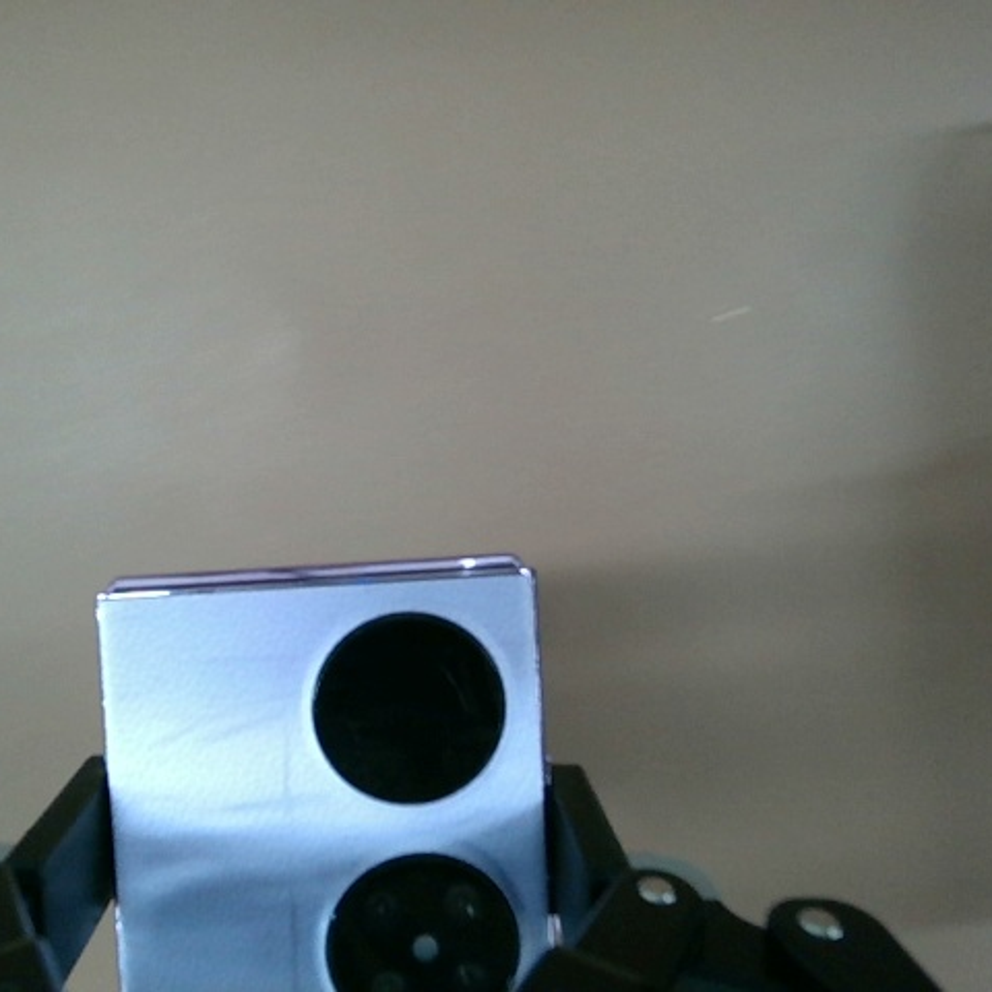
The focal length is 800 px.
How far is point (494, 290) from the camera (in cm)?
35.1
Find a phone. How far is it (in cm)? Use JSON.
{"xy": [329, 763], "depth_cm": 13.6}
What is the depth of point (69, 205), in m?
0.342
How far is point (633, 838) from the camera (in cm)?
36.3
